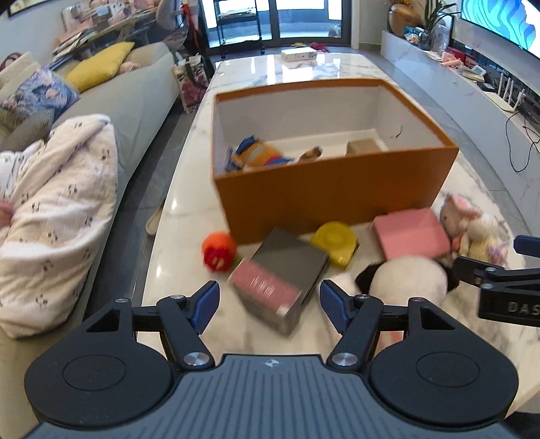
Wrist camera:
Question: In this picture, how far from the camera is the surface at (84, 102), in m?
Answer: Depth: 0.799m.

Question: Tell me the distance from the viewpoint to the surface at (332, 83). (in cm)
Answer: Close to 35.1cm.

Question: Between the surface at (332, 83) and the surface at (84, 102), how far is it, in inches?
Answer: About 43.0in.

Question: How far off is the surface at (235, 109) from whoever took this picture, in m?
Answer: Approximately 0.363m.

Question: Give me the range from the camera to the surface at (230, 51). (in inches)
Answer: 82.2in from the camera.

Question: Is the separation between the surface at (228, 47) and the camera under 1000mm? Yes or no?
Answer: no

